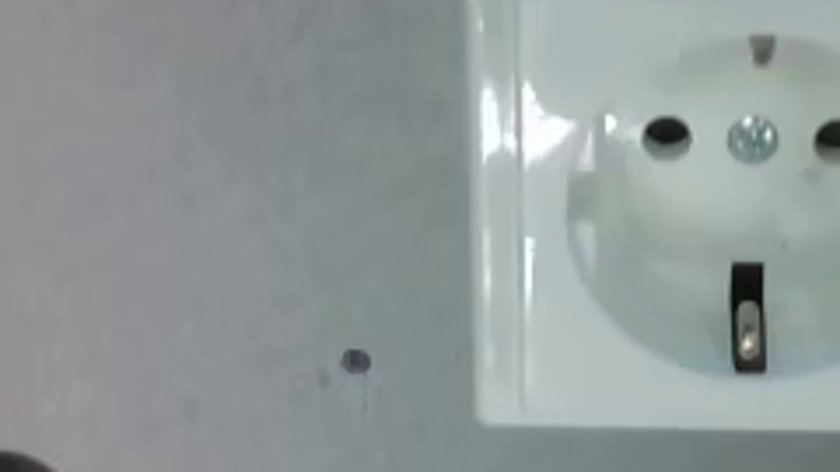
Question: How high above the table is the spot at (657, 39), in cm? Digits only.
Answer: 5.0

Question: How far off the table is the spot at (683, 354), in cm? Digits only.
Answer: 4.9

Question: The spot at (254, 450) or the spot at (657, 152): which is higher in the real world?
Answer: spot at (657, 152)

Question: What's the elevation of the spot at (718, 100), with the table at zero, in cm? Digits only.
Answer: 3.4

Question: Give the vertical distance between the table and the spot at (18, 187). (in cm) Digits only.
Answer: 0.0

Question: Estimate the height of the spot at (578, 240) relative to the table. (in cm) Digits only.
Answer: 4.9

